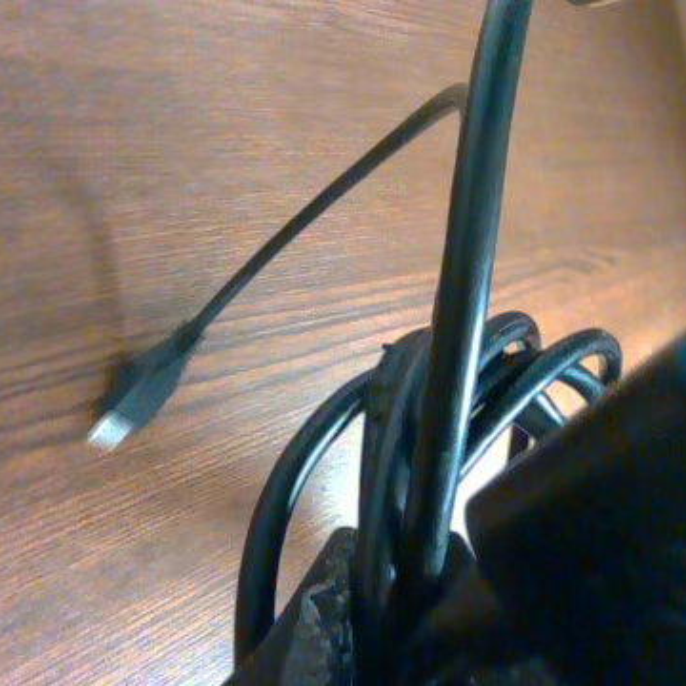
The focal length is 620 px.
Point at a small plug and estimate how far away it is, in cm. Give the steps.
Position in the image: (134, 399)
Endpoints: (96, 446), (188, 324)
Size in pixels = √((188 − 96)² + (446 − 324)²) = 153 px
Actual size ≈ 5.7 cm
Depth = focal length × actual size ÷ size in pixels = 620 × 5.7 ÷ 153 = 23.1 cm
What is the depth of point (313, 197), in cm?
30.5
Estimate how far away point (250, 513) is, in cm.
25.8
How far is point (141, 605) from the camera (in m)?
0.222
